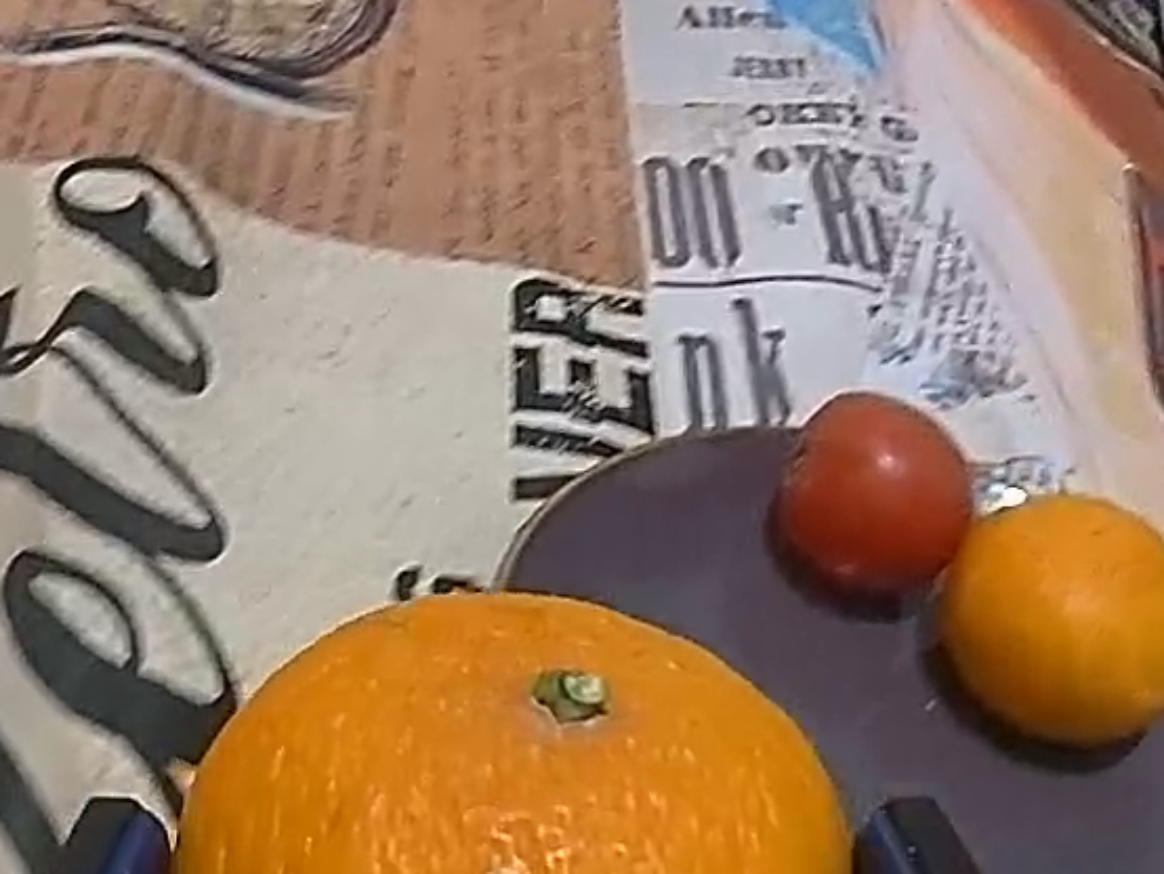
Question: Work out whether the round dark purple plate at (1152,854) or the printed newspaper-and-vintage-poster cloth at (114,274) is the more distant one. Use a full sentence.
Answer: Of the pair the round dark purple plate at (1152,854) and the printed newspaper-and-vintage-poster cloth at (114,274), the one farther out is the printed newspaper-and-vintage-poster cloth.

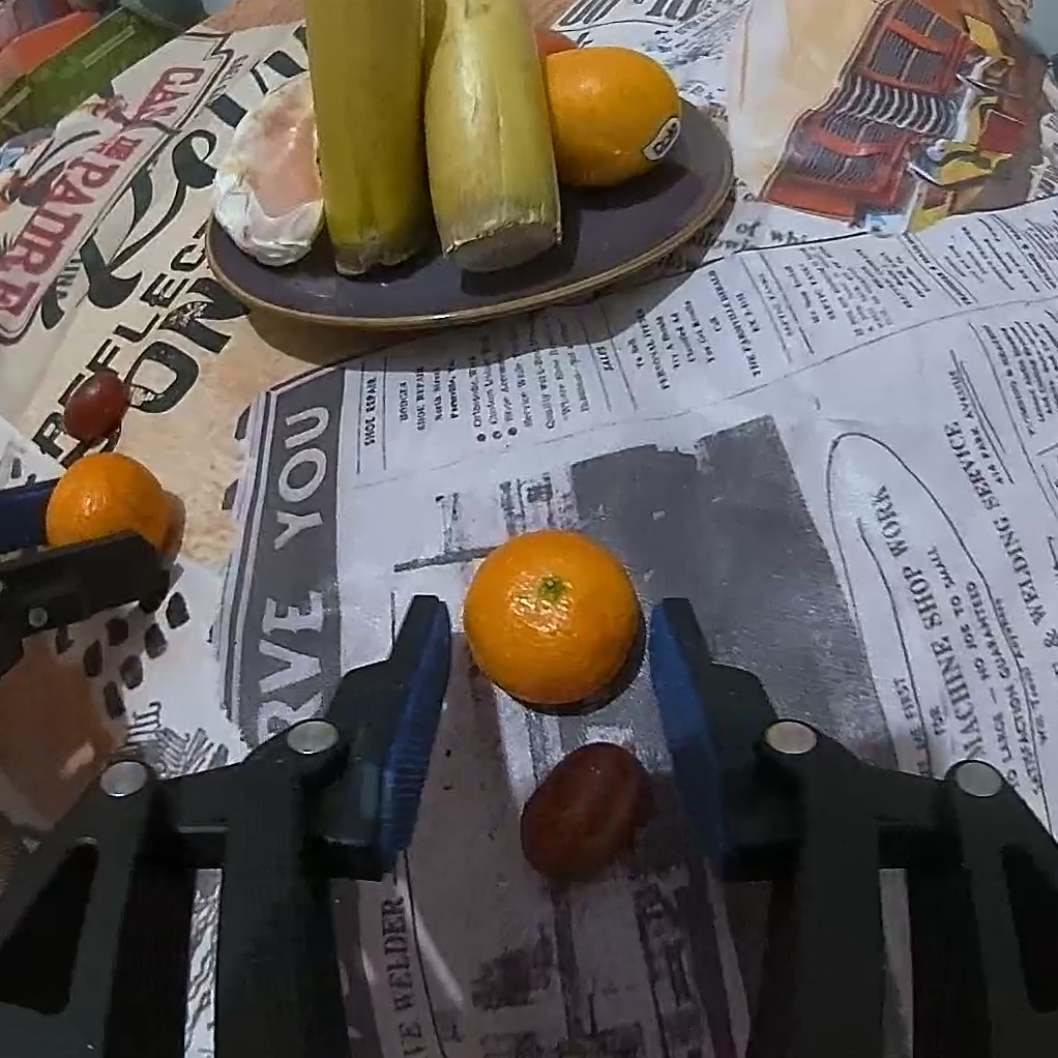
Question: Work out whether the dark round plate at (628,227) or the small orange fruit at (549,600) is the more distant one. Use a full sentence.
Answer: Of the pair the dark round plate at (628,227) and the small orange fruit at (549,600), the one farther out is the dark round plate.

